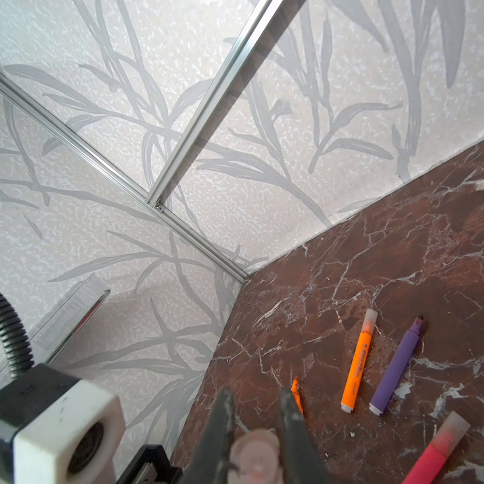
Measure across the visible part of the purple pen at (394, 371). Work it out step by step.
Real size ≈ 11.7 cm
Opposite edges: (374, 413), (421, 319)
Apparent size = √((421 − 374)² + (413 − 319)²) = 105 px
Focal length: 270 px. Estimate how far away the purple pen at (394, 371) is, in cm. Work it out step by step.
Depth = focal length × real size ÷ apparent size = 270 × 11.7 ÷ 105 = 30.1 cm
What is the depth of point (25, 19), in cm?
62.0
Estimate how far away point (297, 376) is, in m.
0.449
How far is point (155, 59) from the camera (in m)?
0.580
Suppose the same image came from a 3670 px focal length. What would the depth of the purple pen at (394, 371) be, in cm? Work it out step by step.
Depth = focal length × real size ÷ apparent size = 3670 × 11.7 ÷ 105 = 408.9 cm
